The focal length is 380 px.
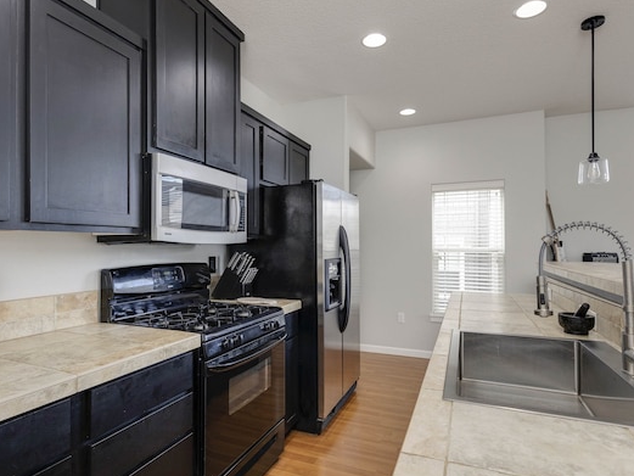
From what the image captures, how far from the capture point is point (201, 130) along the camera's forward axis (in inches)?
82.6

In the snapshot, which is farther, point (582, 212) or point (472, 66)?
point (582, 212)

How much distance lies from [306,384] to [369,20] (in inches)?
96.7

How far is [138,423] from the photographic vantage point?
4.51 ft

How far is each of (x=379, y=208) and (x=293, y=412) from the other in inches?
108

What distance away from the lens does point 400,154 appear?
4632 millimetres

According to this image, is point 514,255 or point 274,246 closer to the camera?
point 274,246

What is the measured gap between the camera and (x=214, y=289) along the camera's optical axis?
2.83m

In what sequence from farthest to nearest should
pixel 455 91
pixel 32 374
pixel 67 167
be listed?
pixel 455 91 > pixel 67 167 > pixel 32 374

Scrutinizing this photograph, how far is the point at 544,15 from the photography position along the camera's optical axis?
2358 mm

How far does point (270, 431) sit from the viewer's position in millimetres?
2244

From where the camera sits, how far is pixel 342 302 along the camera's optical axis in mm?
3053

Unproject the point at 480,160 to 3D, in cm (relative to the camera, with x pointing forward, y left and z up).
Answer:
(428, -181, 87)

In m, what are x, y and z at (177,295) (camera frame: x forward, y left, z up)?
(2.37, 0.88, -0.36)

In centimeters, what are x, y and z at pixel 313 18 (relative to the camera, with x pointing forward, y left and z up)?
(236, 2, 136)

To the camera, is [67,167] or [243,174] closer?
[67,167]

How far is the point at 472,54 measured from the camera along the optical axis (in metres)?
2.83

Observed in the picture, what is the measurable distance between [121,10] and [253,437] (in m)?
2.29

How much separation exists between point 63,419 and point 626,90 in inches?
187

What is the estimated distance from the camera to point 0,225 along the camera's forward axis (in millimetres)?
1230

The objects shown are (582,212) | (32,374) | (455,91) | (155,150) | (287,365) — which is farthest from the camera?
(582,212)

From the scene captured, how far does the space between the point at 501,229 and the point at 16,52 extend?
169 inches

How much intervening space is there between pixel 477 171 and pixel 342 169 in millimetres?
1707
